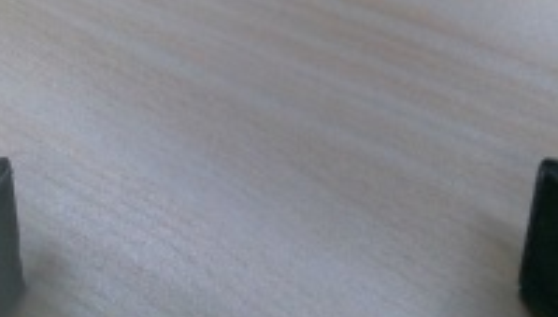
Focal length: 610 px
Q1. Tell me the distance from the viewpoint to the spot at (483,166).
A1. Roughly 117 mm.

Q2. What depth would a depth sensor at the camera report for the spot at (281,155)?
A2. Depth: 114 mm.

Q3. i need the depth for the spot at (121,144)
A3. 112 mm from the camera.

